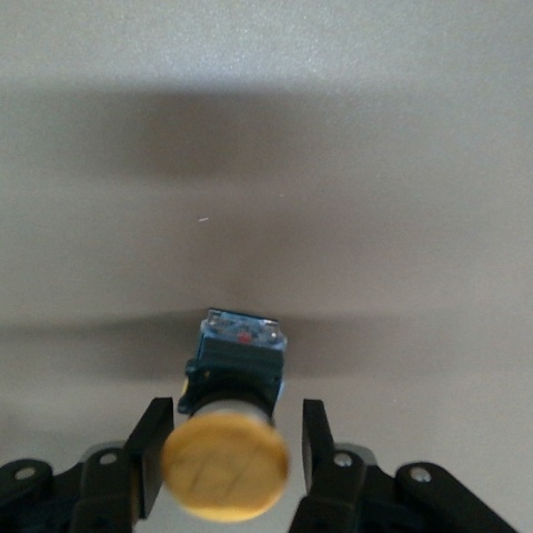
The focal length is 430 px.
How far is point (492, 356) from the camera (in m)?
0.210
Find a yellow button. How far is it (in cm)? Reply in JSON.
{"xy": [227, 455], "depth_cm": 12.1}
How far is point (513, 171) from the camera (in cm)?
17.5
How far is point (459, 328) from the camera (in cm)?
20.1
